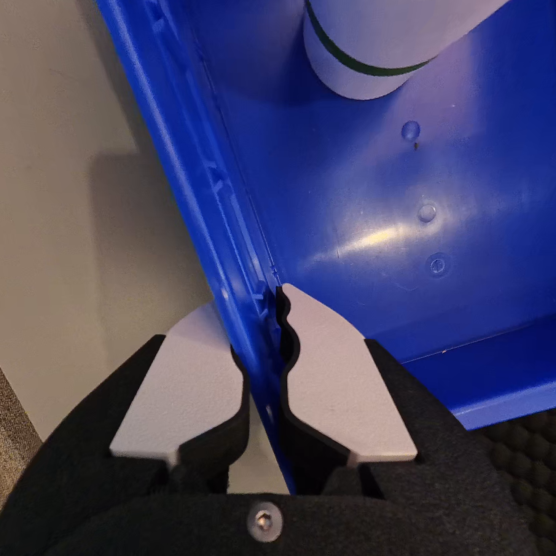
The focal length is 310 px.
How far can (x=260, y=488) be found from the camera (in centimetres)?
21.0

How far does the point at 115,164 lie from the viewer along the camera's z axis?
0.174 metres

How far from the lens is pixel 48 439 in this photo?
6.0 centimetres

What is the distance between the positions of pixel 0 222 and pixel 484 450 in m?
0.323

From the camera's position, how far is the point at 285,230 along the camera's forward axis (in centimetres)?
17.5

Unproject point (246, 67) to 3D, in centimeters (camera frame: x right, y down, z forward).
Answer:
(-1.6, -10.3, 16.2)

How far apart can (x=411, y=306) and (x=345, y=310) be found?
1.55 inches

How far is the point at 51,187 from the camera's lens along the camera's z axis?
174 millimetres

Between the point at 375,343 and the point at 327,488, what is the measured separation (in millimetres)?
49

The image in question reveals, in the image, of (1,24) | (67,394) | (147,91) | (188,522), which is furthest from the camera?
(67,394)

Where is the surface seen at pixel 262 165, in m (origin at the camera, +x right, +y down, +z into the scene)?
(-0.009, -0.058, 0.169)

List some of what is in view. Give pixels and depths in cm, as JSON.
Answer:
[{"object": "stacked cups", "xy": [370, 20], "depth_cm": 9.9}, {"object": "blue box", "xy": [180, 131], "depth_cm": 8.7}]

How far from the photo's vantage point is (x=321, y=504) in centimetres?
4.8

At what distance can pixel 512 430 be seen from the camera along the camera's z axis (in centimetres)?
18.6

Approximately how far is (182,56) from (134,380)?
0.112m

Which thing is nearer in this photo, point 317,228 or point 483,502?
point 483,502

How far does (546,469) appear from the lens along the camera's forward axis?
190 millimetres

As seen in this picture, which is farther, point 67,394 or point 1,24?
point 67,394
